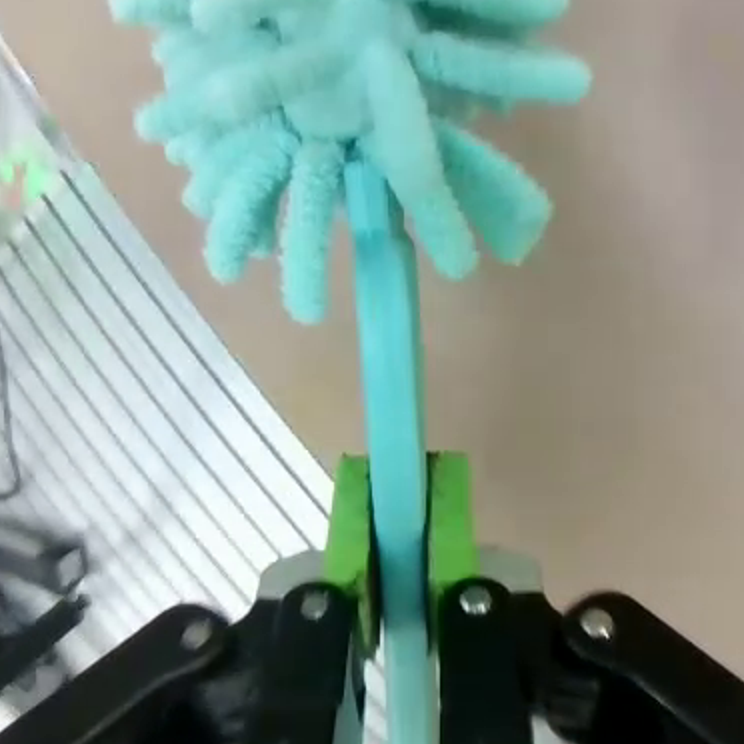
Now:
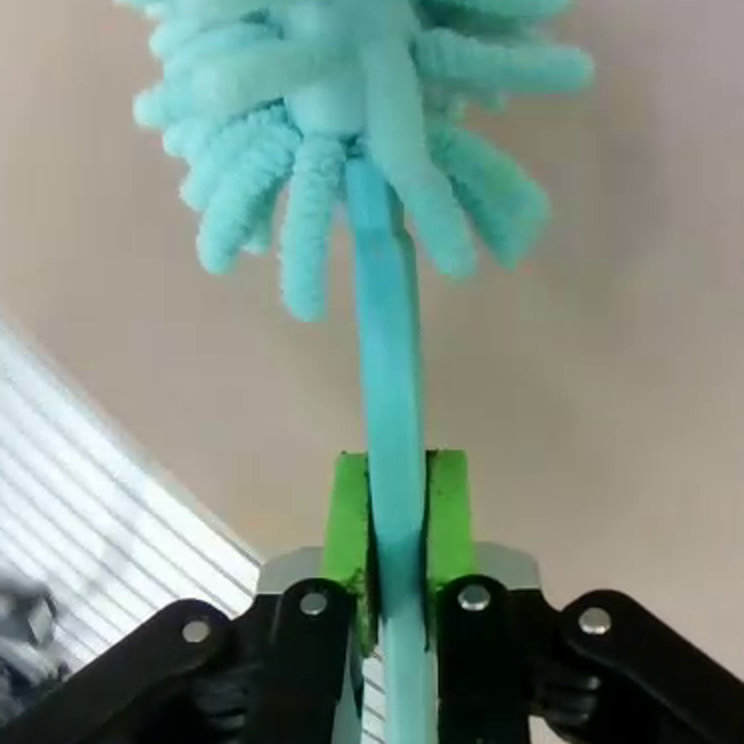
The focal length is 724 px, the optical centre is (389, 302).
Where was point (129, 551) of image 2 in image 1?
[175, 504]
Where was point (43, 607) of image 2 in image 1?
[74, 555]
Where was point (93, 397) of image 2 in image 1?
[184, 280]
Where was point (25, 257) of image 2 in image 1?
[151, 153]
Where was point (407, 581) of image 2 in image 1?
moved
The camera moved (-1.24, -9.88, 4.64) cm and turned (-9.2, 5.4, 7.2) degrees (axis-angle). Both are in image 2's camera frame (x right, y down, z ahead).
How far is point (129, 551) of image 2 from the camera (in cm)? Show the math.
Same point in image 1: (175, 504)
Lens distortion: too large to triangulate
Estimated depth: about 54.2 cm
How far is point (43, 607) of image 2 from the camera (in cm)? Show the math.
Same point in image 1: (74, 555)
Lens distortion: too large to triangulate
Estimated depth: about 57.4 cm
